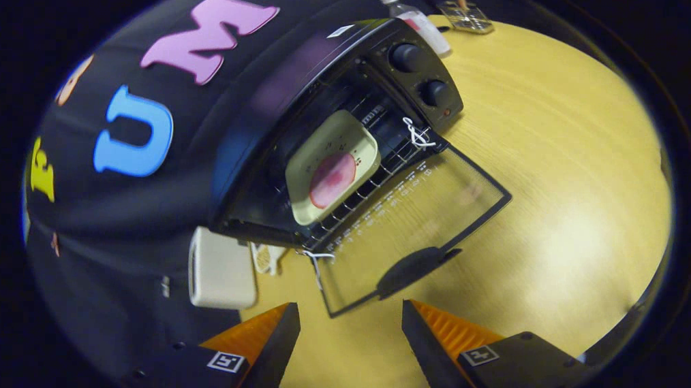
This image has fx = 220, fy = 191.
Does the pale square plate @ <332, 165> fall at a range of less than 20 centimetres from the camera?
nope
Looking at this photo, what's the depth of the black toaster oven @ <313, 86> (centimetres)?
about 17.9 centimetres
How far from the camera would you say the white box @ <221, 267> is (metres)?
about 0.469 metres
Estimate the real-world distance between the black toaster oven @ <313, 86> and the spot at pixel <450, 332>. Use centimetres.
about 23.1 centimetres
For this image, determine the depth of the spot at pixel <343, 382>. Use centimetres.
about 26.1 centimetres
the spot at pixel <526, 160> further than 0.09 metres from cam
yep
